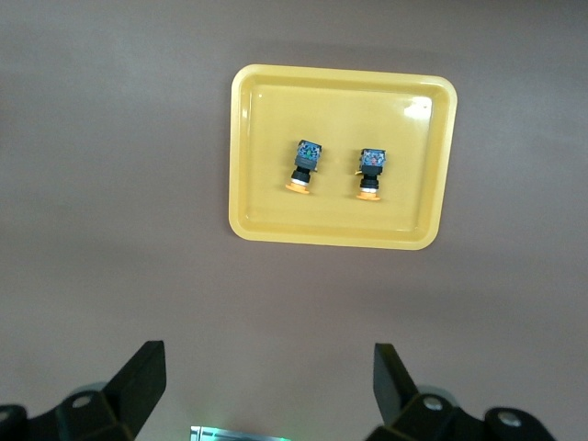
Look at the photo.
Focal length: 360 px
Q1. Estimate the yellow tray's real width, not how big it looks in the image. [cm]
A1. It measures about 33.3cm.

